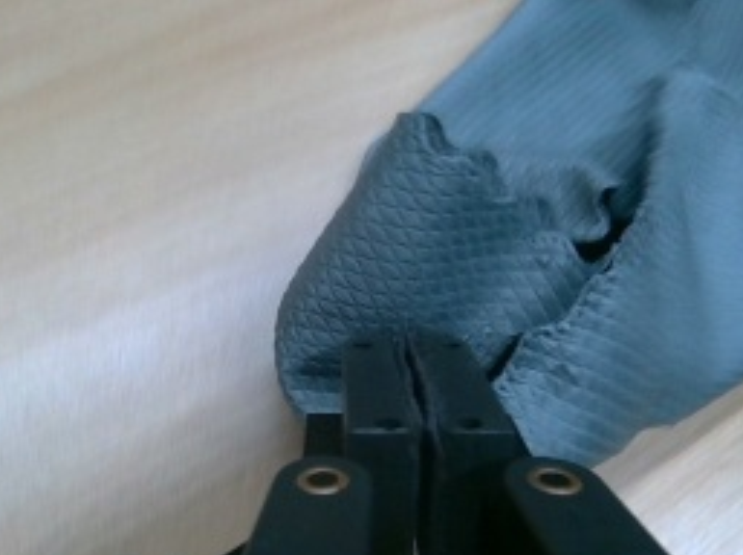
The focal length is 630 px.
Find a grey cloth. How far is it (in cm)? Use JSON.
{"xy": [651, 119], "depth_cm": 17.2}
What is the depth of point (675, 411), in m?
0.140
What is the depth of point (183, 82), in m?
0.167
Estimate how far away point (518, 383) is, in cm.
11.5
